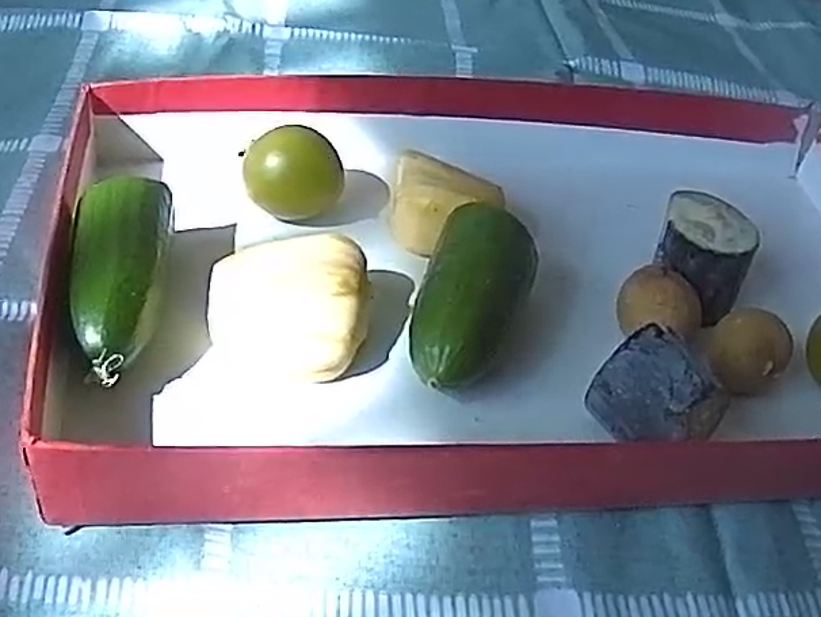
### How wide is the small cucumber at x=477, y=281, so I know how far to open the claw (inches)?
1.2in

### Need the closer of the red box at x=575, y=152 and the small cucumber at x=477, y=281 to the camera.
the small cucumber

